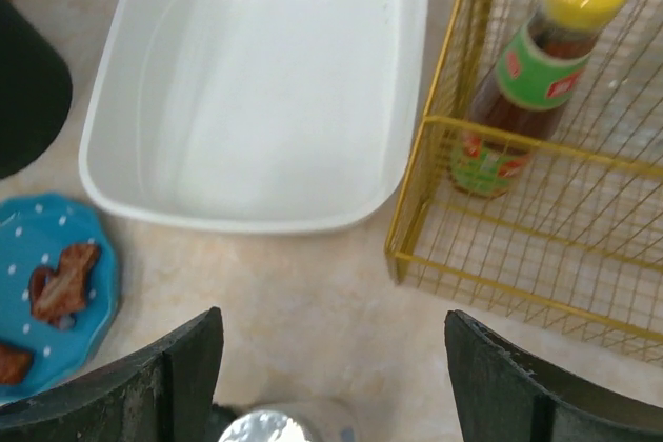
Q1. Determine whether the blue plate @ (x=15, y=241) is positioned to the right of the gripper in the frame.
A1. No

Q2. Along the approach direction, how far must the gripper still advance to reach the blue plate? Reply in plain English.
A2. Estimated 21.8 cm.

